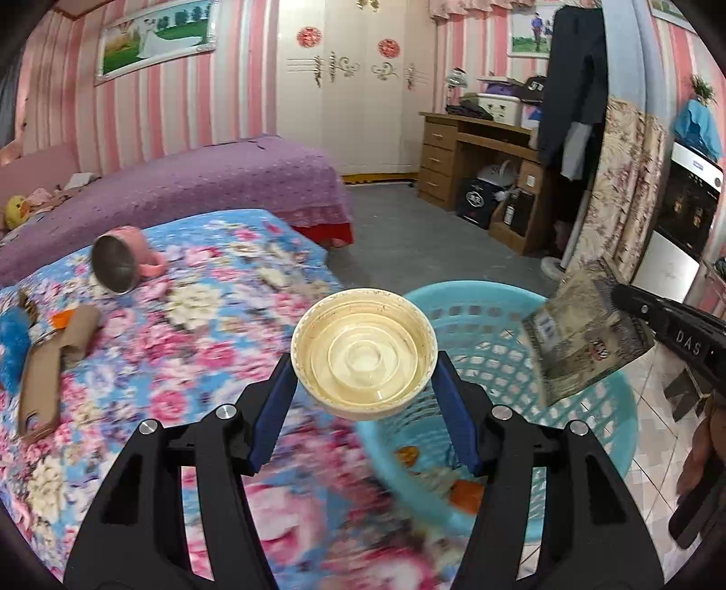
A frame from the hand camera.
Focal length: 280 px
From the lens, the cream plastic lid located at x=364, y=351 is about 115 millimeters away.
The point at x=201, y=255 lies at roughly 306 millimeters from the camera.
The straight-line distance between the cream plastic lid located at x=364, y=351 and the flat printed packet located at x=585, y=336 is 193 millimeters.
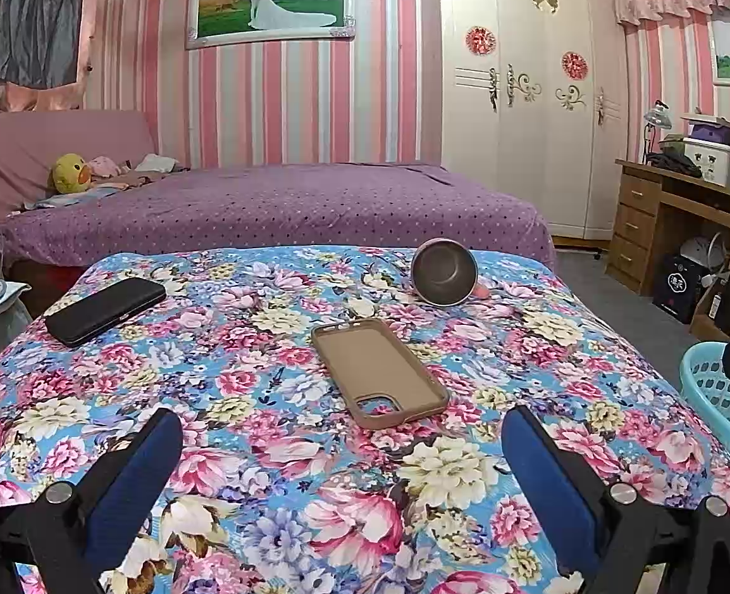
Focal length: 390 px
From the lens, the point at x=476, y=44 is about 2116 millimeters away.
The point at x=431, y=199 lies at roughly 1231 millimeters from the camera.
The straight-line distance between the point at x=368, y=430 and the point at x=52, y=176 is 2110 millimeters.
